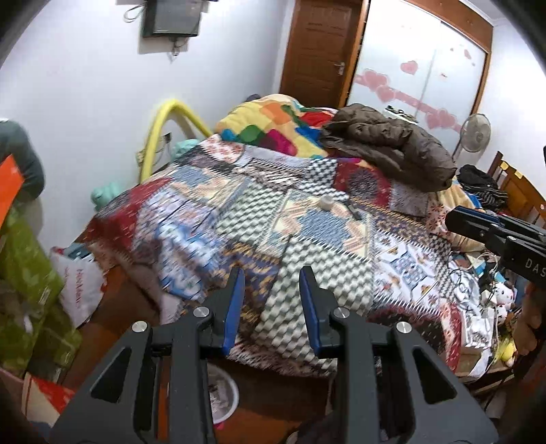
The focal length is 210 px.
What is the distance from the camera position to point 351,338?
0.062 meters

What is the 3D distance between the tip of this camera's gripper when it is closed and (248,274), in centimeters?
25.3

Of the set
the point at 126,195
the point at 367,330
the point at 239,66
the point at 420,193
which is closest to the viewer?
the point at 367,330

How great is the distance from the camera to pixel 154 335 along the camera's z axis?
0.062 meters

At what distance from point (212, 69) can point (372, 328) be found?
1.795 metres

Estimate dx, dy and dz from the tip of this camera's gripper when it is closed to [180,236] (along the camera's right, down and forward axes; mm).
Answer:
(-170, -4, 224)

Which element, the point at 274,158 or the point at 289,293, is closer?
the point at 289,293

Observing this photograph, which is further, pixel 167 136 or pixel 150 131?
pixel 167 136

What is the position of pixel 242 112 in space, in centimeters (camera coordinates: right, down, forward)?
(-13.2, -46.6, 81.9)

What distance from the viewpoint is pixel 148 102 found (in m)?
0.914

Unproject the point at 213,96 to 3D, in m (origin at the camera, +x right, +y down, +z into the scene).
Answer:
(-0.499, -1.027, 1.480)

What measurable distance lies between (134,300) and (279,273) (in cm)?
71.1

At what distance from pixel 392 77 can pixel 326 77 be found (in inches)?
39.18

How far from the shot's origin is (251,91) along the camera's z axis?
205.9cm

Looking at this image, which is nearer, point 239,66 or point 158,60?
point 158,60

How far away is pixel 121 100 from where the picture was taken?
28.81 inches

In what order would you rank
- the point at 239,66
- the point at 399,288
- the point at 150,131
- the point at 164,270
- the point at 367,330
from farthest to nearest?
the point at 239,66, the point at 150,131, the point at 399,288, the point at 164,270, the point at 367,330

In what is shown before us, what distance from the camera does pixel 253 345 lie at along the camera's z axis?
374 millimetres

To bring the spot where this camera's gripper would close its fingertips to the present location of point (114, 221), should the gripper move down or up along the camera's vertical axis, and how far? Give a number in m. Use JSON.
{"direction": "up", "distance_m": 0.031}

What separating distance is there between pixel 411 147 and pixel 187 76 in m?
1.384

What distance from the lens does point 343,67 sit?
2082mm

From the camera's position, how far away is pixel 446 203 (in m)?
0.615

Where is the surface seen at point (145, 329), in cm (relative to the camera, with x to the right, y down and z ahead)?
(-4.9, 4.2, 6.1)

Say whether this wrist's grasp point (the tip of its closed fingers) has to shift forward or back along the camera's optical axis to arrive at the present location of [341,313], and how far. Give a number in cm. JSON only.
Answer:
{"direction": "back", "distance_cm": 5.5}

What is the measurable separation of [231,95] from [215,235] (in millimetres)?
1818

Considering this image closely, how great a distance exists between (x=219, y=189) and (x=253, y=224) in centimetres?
13.1

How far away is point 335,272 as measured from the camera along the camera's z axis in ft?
1.285
